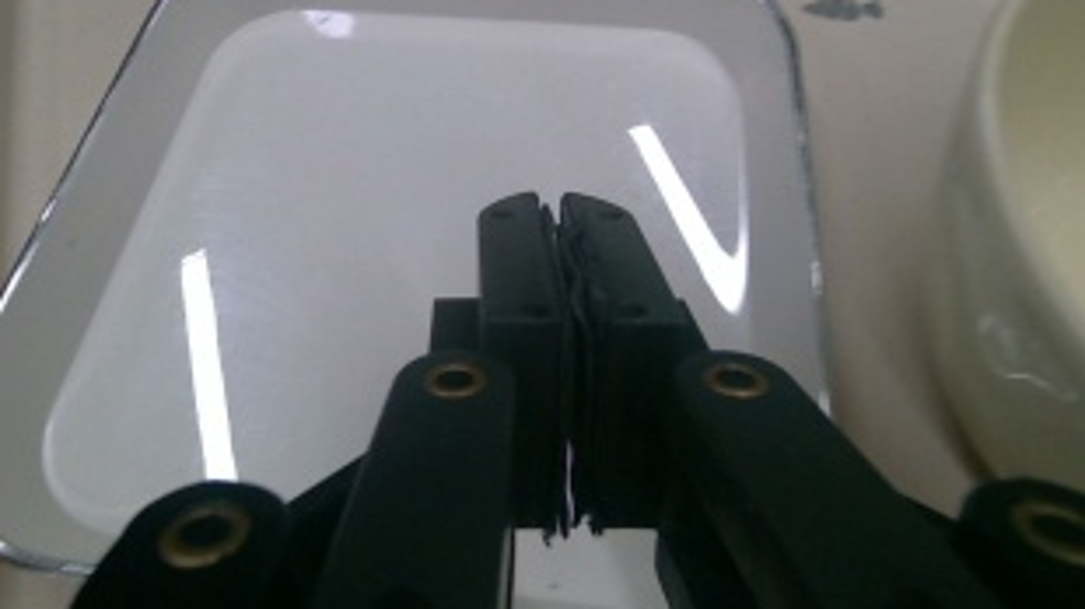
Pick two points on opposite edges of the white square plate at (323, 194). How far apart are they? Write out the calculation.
True size ≈ 18.4 cm
Opposite edges: (6, 290), (800, 118)
Size in pixels = √((800 − 6)² + (290 − 118)²) = 812 px
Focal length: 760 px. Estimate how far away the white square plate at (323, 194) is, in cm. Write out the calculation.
Distance = focal length × true size / size in pixels = 760 × 18.4 / 812 = 17.2 cm
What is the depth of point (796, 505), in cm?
5.4
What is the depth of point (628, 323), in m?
0.08
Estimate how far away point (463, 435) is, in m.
0.06
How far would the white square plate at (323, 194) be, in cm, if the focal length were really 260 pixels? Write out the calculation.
Distance = focal length × true size / size in pixels = 260 × 18.4 / 812 = 5.9 cm
